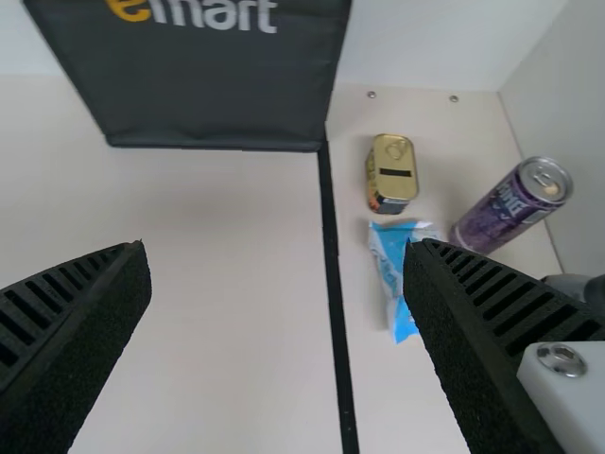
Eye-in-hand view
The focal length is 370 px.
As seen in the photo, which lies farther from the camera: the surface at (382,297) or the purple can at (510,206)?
the surface at (382,297)

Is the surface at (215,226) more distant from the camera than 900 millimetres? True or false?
false

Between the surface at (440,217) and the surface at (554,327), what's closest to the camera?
the surface at (554,327)

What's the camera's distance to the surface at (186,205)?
473 millimetres

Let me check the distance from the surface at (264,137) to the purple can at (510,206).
311 millimetres

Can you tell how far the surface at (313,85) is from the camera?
424 millimetres

